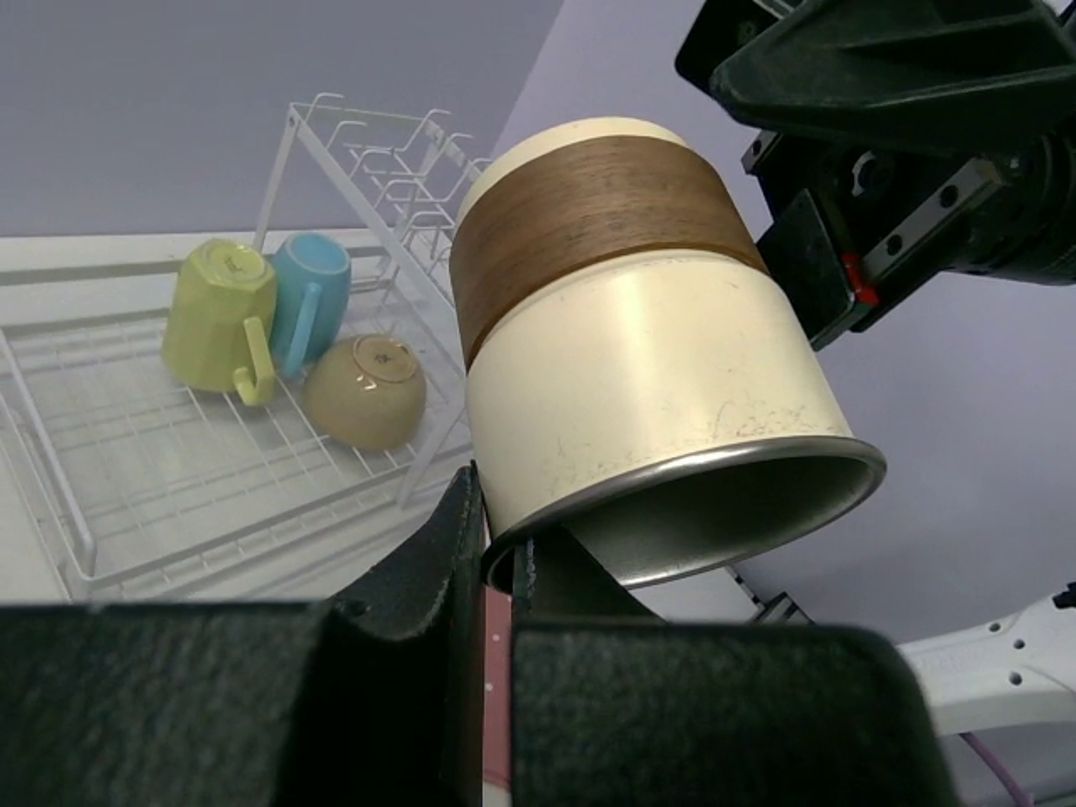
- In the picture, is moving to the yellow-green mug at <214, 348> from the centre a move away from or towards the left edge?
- towards
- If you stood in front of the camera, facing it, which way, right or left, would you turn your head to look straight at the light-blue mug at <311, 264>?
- right
